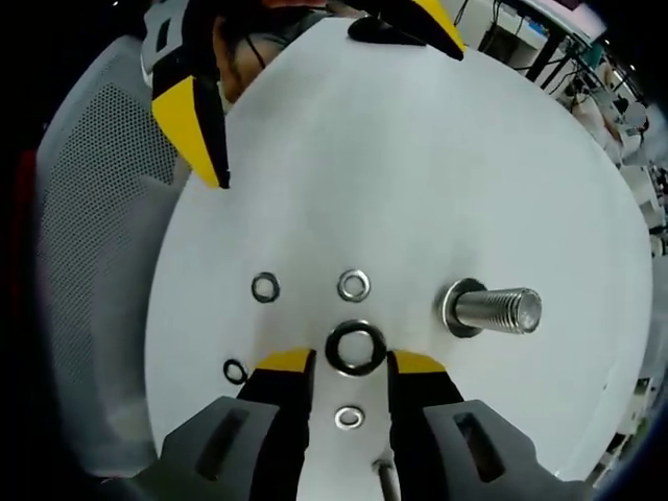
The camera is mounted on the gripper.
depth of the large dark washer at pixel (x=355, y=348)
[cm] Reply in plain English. Maybe 12.3 centimeters.
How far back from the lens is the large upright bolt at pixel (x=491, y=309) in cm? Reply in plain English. Close to 7.8 centimeters.
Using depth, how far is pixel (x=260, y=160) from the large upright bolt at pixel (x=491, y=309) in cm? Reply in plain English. About 17.2 centimeters.
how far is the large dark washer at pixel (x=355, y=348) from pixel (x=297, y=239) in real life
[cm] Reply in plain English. Roughly 7.5 centimeters.
